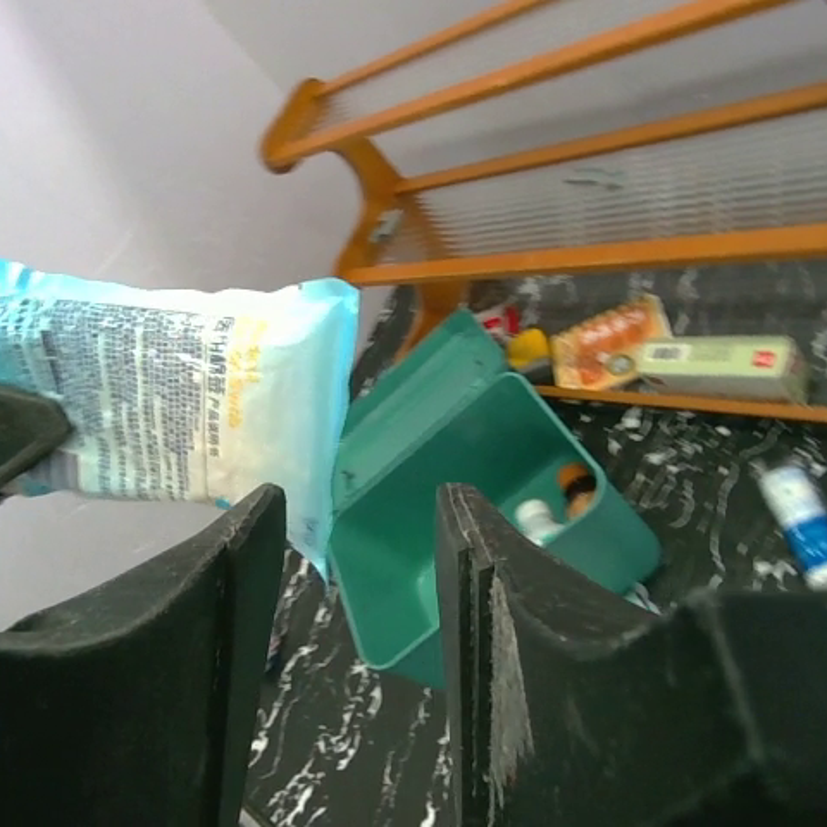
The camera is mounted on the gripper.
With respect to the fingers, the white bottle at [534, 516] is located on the right.
